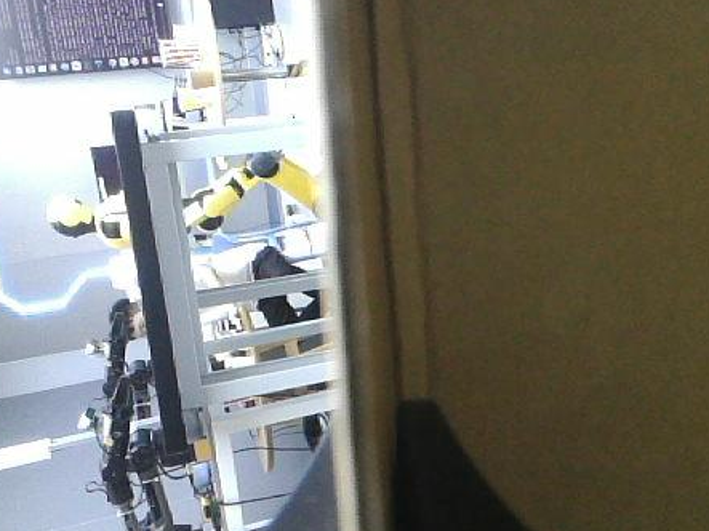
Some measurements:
Point (132, 61) — depth (metres)?
4.06 meters.
Point (295, 371) — depth (metres)?
1.79 meters.
Point (215, 499) — depth (metres)?
1.90 meters.
Point (263, 405) — depth (metres)?
1.82 meters.
